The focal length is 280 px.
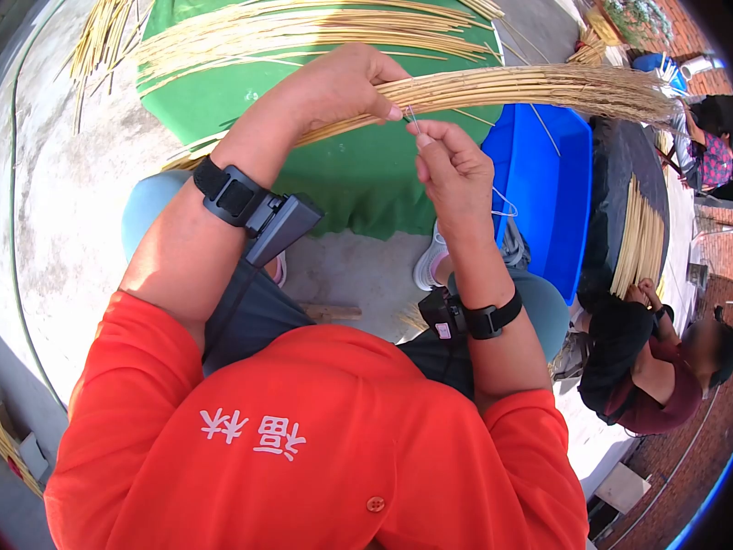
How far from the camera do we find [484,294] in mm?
250

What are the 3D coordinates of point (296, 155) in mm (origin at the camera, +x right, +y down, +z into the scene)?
(-118, -207, 444)

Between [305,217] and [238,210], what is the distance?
52mm

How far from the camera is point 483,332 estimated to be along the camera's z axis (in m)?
0.266

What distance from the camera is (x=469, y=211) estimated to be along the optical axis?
217 mm

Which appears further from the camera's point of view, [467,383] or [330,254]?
[330,254]

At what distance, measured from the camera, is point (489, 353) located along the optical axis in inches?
10.70

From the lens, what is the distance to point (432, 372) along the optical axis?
1.235 feet

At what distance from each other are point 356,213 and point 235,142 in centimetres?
48.1

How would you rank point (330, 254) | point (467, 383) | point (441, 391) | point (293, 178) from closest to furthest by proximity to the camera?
point (441, 391), point (467, 383), point (293, 178), point (330, 254)

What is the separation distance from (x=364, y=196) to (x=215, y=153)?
0.402 metres

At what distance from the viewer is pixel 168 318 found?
7.07 inches

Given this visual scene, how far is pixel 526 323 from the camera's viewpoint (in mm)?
260

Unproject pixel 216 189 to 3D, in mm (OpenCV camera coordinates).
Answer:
(-102, -59, 167)

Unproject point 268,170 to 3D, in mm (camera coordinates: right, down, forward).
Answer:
(-68, -74, 181)

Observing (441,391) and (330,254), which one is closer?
(441,391)

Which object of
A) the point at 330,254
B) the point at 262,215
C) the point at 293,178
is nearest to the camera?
the point at 262,215

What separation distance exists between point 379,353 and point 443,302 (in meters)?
0.107

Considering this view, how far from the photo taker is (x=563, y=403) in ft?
3.602

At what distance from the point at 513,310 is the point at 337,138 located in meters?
0.389

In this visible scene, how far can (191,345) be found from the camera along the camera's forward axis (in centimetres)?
19.9

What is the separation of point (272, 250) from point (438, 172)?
0.488 ft
